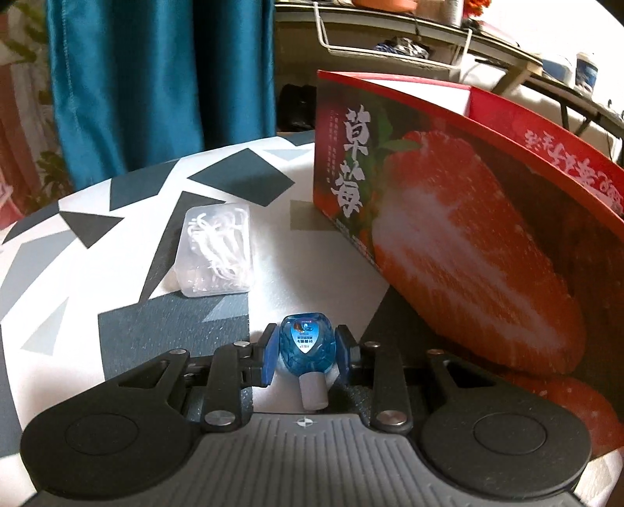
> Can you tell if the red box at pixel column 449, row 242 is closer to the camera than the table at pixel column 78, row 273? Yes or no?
yes
